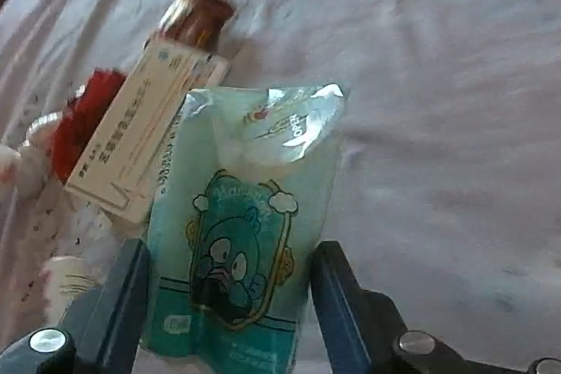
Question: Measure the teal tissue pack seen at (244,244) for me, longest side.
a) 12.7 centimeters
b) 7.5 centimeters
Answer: b

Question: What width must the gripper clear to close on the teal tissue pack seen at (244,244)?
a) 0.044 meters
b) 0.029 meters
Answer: a

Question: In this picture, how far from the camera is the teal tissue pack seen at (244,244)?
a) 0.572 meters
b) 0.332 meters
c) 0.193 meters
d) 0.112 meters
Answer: d

